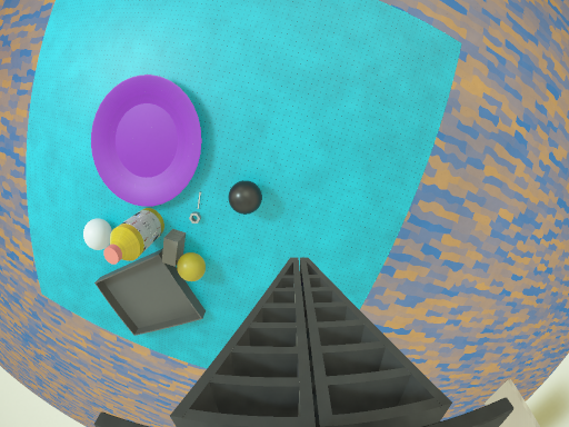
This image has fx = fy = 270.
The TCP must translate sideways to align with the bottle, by 25.7 cm to the left.
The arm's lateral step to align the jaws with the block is 21.4 cm to the left.
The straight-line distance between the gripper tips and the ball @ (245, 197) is 27.5 cm.
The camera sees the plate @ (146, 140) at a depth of 43.9 cm.
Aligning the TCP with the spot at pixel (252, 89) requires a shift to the left.
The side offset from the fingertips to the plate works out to 26.6 cm to the left.
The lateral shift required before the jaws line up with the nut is 18.3 cm to the left.
